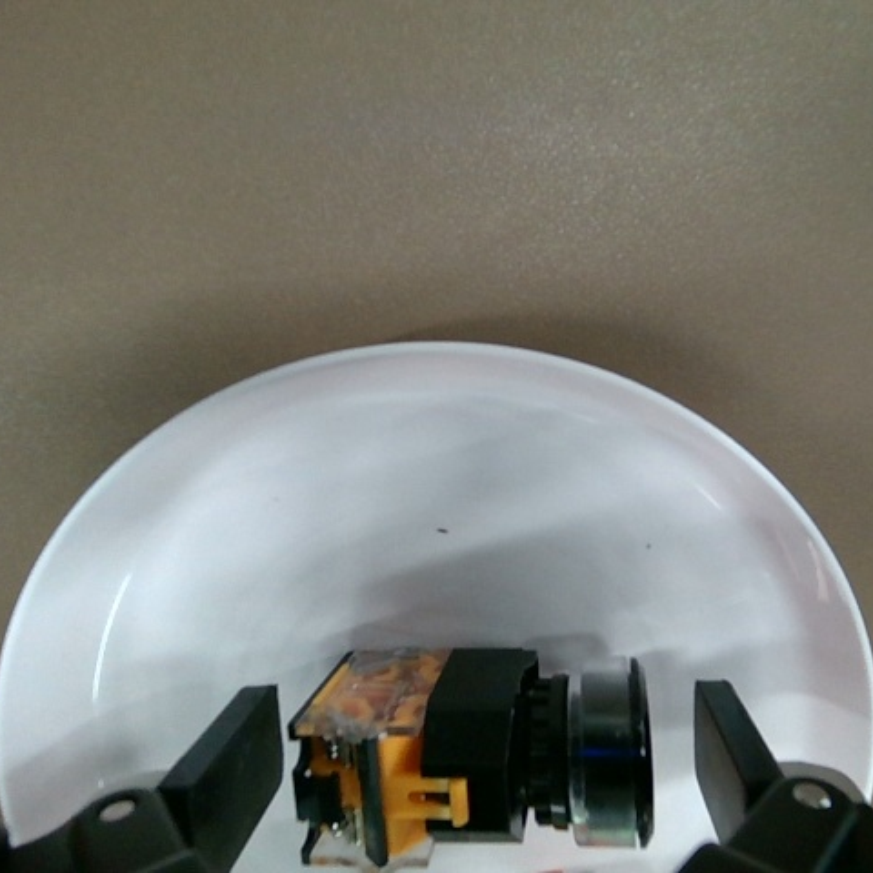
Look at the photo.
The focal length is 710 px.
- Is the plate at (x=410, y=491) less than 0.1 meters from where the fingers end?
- Yes
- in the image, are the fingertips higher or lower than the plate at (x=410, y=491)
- Lower
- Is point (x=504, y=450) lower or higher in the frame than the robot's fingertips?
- Higher
